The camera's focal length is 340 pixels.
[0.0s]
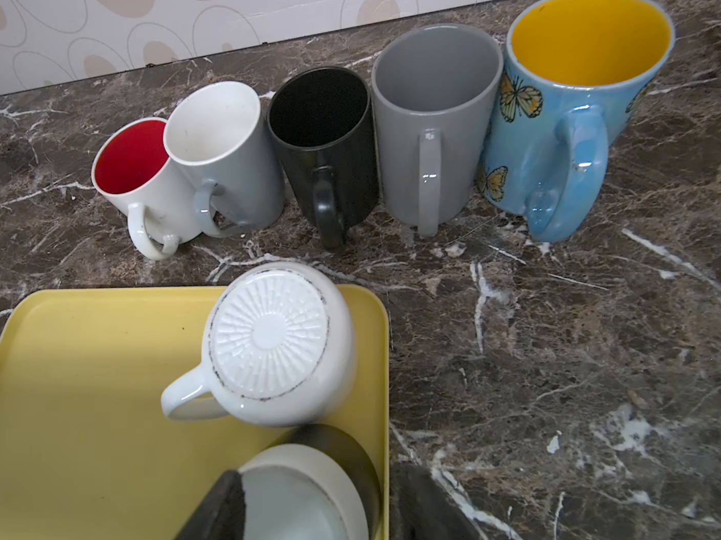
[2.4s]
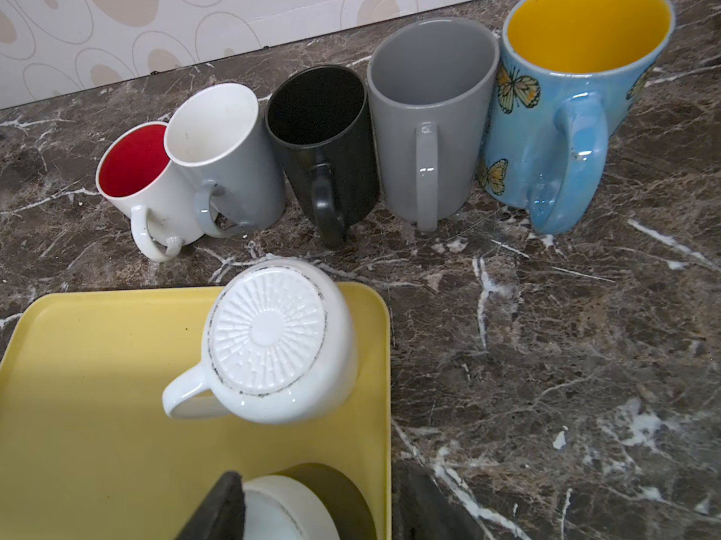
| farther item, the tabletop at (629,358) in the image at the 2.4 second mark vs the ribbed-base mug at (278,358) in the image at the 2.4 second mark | The tabletop. |
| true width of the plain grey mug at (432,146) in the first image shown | 8 centimetres. |
